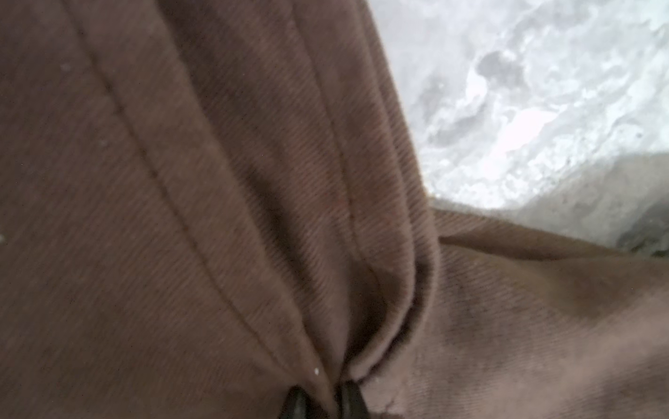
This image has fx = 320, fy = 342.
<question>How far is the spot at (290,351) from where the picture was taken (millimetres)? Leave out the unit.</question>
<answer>83</answer>
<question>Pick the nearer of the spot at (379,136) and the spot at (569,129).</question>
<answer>spot at (379,136)</answer>
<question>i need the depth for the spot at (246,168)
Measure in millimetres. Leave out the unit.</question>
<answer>79</answer>
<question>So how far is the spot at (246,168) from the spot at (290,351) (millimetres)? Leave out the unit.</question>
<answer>46</answer>
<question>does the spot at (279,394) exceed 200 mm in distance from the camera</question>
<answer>nope</answer>
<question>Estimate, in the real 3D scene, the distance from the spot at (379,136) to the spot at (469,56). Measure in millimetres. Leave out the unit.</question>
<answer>35</answer>
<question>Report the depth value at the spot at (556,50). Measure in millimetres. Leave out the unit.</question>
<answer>93</answer>
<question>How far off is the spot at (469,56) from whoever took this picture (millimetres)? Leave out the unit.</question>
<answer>89</answer>
